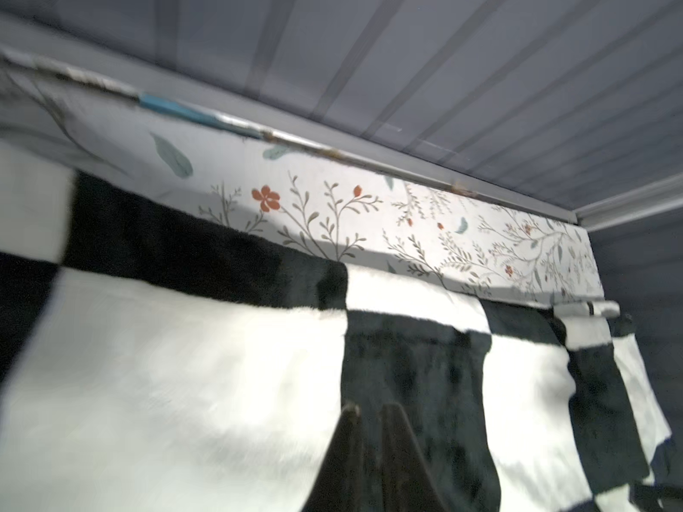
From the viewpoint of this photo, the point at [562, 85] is 0.24 metres away.
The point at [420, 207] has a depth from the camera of 0.28 metres.
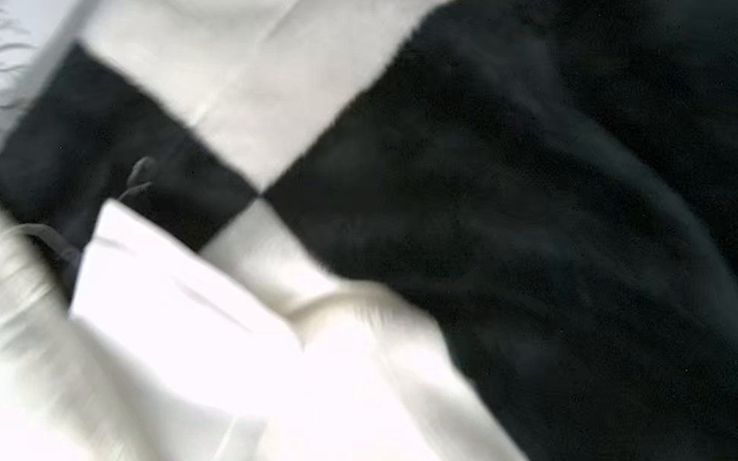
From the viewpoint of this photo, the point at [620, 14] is 0.13 metres away.
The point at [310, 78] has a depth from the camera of 0.15 metres.
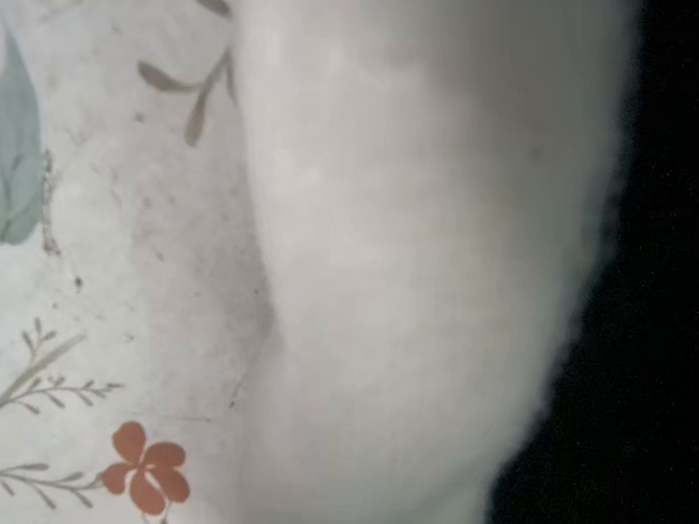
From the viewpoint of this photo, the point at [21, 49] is 0.09 metres away.
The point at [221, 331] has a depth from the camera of 0.10 metres.
